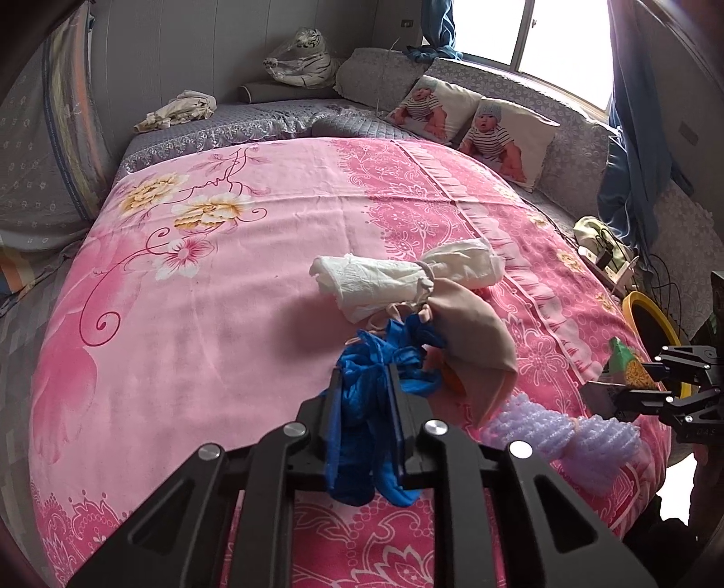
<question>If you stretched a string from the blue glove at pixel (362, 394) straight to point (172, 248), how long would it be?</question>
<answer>about 23.8 cm</answer>
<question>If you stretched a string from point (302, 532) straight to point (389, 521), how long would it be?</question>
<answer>about 4.8 cm</answer>
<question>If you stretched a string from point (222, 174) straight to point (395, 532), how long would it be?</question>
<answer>about 43.5 cm</answer>
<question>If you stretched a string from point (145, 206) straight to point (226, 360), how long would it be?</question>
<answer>about 28.1 cm</answer>
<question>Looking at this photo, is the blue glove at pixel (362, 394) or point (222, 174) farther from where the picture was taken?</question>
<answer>point (222, 174)</answer>
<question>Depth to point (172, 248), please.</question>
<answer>about 22.5 cm</answer>
